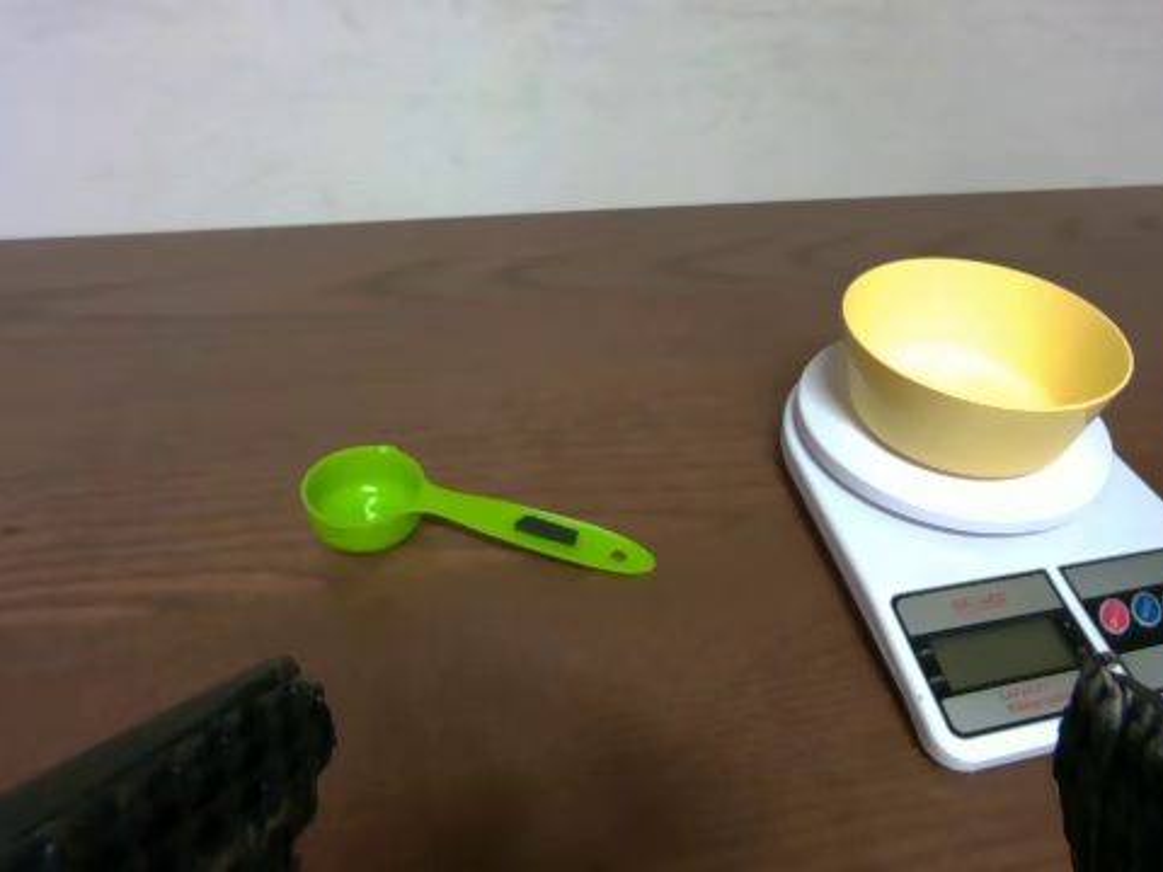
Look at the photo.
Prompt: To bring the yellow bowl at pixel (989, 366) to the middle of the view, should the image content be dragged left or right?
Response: Left.

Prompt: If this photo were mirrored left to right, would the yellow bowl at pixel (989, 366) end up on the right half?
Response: No.

